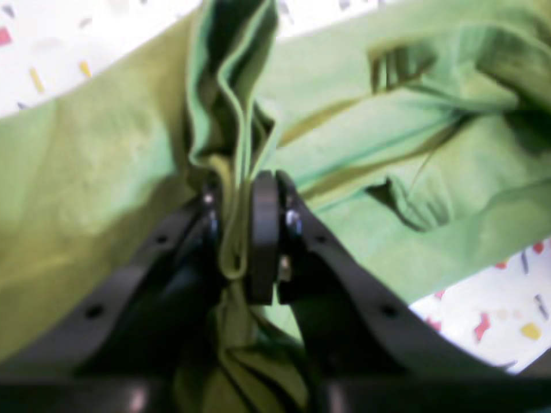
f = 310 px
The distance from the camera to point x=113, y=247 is 12.5 centimetres.
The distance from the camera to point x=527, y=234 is 18.9 centimetres.
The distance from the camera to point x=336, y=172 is 15.5 centimetres.
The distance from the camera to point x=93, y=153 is 12.5 centimetres.
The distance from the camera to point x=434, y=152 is 16.7 centimetres.
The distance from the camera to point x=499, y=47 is 17.0 centimetres.
